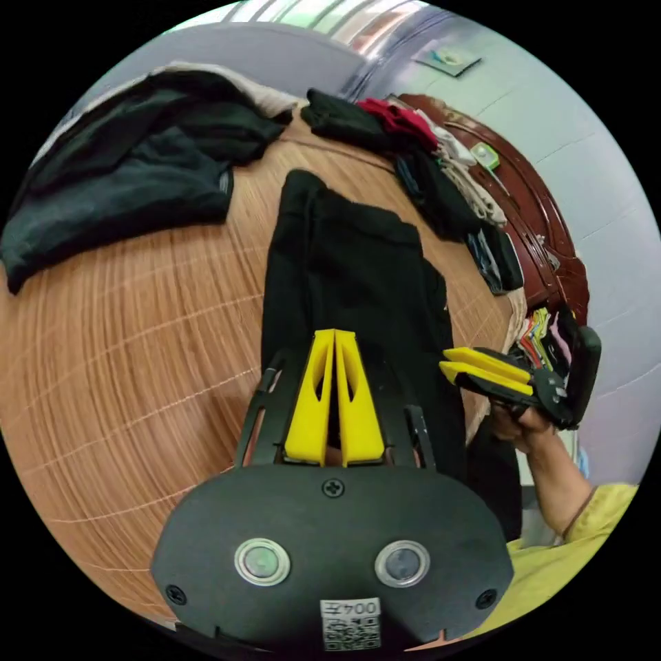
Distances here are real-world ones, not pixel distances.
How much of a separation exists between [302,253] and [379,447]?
0.223 meters

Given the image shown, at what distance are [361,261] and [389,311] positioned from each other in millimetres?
81

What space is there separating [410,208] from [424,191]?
0.086 metres

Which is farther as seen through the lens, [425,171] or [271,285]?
[425,171]

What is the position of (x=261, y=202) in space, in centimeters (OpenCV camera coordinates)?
(-11.5, -21.8, 26.0)

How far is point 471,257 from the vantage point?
2.359ft

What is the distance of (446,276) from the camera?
0.472m

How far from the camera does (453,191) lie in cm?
55.4

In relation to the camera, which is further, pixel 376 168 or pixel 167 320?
pixel 376 168

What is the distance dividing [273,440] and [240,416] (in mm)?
129

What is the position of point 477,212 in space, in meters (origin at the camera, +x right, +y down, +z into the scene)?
(0.693, -0.592, 0.655)

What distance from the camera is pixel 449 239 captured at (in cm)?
62.6

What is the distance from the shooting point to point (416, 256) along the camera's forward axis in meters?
0.317

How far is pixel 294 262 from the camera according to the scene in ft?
0.718

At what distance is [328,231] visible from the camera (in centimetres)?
23.8

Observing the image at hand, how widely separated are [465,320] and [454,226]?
33.9 cm

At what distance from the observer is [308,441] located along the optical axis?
64 millimetres

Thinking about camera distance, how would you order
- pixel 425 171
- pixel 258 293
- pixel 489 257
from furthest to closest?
pixel 489 257 > pixel 425 171 > pixel 258 293

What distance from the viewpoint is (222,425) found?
15.4cm

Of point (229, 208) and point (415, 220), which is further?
point (415, 220)

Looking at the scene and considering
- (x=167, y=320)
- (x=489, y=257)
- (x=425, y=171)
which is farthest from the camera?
(x=489, y=257)

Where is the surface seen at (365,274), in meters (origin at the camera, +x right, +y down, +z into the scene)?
(0.045, -0.085, 0.254)

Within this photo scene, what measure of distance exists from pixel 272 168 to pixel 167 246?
0.915ft
